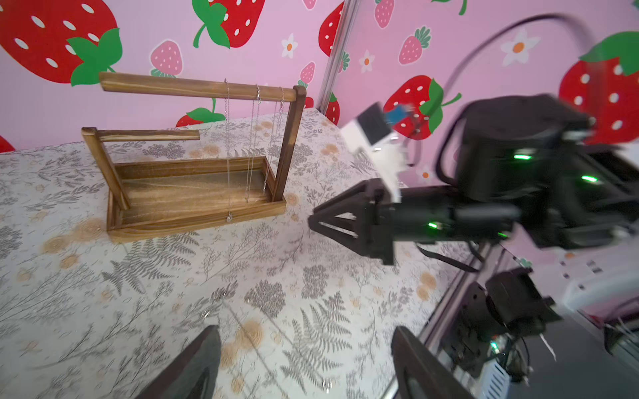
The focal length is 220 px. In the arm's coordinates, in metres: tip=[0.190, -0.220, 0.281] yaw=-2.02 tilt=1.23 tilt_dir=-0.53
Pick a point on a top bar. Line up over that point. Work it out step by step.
Top bar: at (116, 82)
Going straight down, the gripper lands at: (261, 398)
Error right in the picture ~ -0.198 m
Error up in the picture ~ 0.215 m
Picture right, in the arm's axes = (cos(yaw), sin(yaw)) = (cos(-2.02), sin(-2.02)) = (-0.434, -0.901)
Picture up, in the arm's axes = (-sin(yaw), cos(yaw)) = (0.901, -0.434)
Move = error right * picture right + error up * picture up = -0.198 * (-0.434, -0.901) + 0.215 * (0.901, -0.434) = (0.280, 0.085) m
New position = tip + move = (0.190, -0.220) + (0.280, 0.085) = (0.470, -0.135) m
Distance to move = sqrt(0.280**2 + 0.085**2) = 0.293 m
Already lined up (within 0.02 m)? 0.293 >= 0.02, so no
